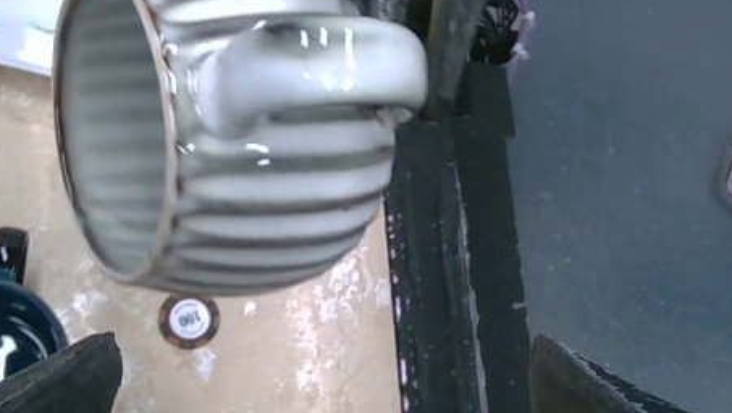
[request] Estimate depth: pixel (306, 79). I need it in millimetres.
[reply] ~135 mm
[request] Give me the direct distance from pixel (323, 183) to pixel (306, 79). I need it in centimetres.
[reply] ~3.1 cm
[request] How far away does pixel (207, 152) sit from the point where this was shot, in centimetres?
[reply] ~14.8 cm
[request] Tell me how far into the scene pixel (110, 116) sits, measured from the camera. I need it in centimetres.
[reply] ~19.7 cm
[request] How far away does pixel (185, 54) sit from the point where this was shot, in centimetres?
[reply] ~14.6 cm
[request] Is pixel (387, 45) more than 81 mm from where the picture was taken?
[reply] yes
